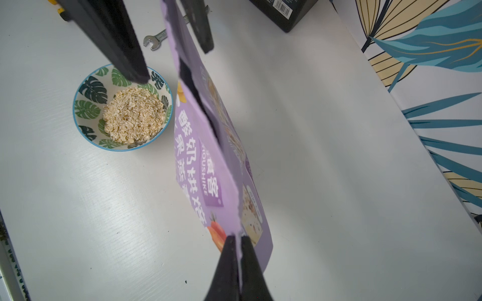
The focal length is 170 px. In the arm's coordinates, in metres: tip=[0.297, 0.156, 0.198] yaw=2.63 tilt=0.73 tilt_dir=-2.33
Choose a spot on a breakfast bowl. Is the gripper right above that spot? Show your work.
Breakfast bowl: pixel (89, 96)
Spot straight below the gripper: (212, 209)
Gap right in the picture ≈ -0.177 m
Gap up in the picture ≈ 0.142 m
Picture right, in the arm's axes = (cos(yaw), sin(yaw)) = (cos(2.63), sin(2.63)) = (-0.872, 0.490)
Picture up, in the arm's axes = (-sin(yaw), cos(yaw)) = (-0.490, -0.872)
Move = gap right × picture right + gap up × picture up = -0.177 × (-0.872, 0.490) + 0.142 × (-0.490, -0.872) = (0.085, -0.211) m
New position = tip + move = (0.297, 0.156) + (0.085, -0.211) = (0.382, -0.055) m
Distance to move = √(0.085² + (-0.211)²) = 0.227 m
Lined up (within 0.02 m)? 0.227 ≥ 0.02, so no
